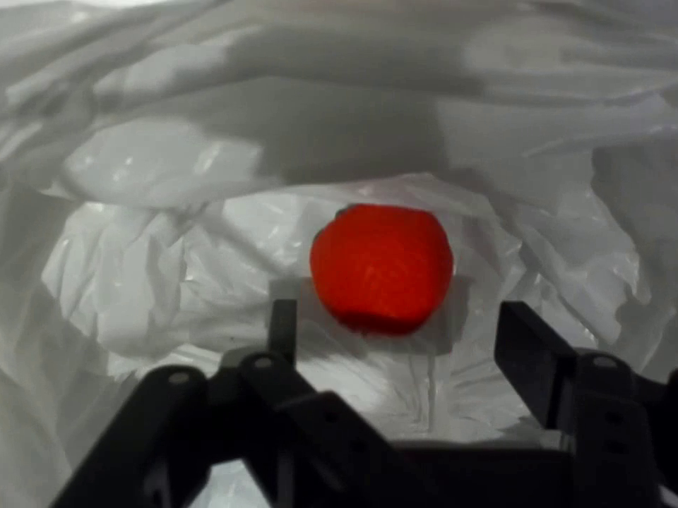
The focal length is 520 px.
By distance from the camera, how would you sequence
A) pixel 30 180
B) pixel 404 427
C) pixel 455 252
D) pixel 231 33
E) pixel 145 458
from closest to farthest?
1. pixel 145 458
2. pixel 231 33
3. pixel 30 180
4. pixel 455 252
5. pixel 404 427

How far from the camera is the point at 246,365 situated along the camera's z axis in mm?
119

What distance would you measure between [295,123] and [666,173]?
0.10 meters

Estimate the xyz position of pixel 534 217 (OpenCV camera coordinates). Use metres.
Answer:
(0.063, -0.012, 0.173)

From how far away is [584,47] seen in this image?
103 millimetres

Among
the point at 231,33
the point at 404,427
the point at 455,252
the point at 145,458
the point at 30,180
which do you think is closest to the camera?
the point at 145,458

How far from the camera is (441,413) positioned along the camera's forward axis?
0.22 meters

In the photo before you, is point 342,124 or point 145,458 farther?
point 342,124

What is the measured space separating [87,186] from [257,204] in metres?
0.06

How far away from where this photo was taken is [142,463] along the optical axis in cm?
8.6

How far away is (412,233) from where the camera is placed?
157mm

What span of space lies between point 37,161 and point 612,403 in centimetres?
14.4

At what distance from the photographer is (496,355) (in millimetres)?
171

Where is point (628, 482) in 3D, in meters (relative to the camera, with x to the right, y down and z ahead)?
(0.043, 0.034, 0.080)

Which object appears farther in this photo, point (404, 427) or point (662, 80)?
point (404, 427)

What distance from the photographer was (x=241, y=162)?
125 millimetres

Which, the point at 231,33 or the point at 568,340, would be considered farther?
the point at 568,340

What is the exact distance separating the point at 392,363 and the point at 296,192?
0.08m

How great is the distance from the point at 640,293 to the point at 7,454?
22.2cm

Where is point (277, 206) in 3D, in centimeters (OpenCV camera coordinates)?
(-2.1, -1.7, 18.0)

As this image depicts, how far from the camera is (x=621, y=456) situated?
87 mm

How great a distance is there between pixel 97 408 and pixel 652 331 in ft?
0.70

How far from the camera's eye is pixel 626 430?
95 millimetres
